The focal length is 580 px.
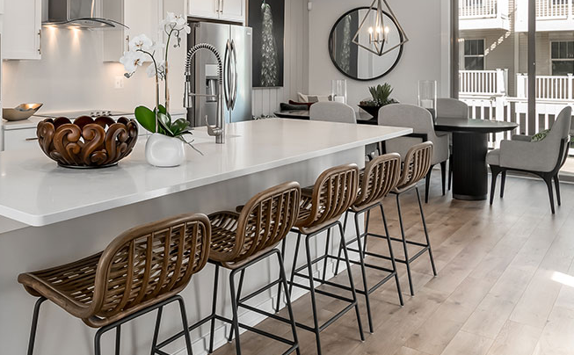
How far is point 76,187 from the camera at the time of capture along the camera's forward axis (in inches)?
67.8

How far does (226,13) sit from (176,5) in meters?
0.72

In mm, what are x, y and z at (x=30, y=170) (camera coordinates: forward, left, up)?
(1956, 914, 17)

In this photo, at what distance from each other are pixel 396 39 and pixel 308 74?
1.26m

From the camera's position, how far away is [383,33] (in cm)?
702

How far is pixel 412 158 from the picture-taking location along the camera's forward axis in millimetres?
3440

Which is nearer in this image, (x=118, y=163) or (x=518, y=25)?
(x=118, y=163)

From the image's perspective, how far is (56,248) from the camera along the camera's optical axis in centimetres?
189

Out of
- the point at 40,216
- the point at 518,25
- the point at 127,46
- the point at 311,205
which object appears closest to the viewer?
the point at 40,216

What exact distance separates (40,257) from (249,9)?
5.48 m

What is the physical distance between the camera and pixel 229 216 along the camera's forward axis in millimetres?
2413

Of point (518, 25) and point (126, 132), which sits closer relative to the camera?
point (126, 132)

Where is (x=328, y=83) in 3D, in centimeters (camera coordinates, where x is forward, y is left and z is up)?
(808, -51, 129)

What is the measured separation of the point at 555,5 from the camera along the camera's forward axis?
6831mm

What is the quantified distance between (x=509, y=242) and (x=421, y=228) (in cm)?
60

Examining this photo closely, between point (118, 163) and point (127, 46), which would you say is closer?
point (118, 163)

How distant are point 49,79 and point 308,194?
267cm

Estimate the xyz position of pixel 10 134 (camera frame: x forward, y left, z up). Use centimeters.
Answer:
(355, 181, 27)

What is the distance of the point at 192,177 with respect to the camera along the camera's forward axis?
6.41 feet

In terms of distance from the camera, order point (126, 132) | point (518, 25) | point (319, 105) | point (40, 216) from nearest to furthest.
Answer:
1. point (40, 216)
2. point (126, 132)
3. point (319, 105)
4. point (518, 25)

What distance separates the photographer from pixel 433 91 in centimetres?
644

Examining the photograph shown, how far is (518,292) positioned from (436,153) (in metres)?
2.36

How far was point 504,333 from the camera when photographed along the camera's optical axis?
3148mm
